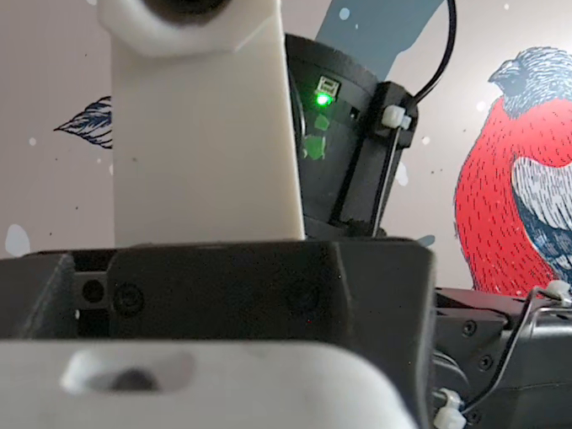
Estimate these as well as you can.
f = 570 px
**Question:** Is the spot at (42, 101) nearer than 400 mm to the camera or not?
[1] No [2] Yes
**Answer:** 1

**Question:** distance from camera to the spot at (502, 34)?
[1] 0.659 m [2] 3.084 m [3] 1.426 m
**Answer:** 1

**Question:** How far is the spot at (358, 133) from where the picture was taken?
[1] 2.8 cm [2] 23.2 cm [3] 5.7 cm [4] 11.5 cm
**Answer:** 2

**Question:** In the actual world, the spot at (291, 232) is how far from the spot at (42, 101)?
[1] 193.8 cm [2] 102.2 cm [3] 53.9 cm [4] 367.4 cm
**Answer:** 3

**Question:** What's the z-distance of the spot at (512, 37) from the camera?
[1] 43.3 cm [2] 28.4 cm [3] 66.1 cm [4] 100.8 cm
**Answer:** 3

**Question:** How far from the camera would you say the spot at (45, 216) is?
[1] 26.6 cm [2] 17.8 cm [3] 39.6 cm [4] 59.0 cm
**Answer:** 4

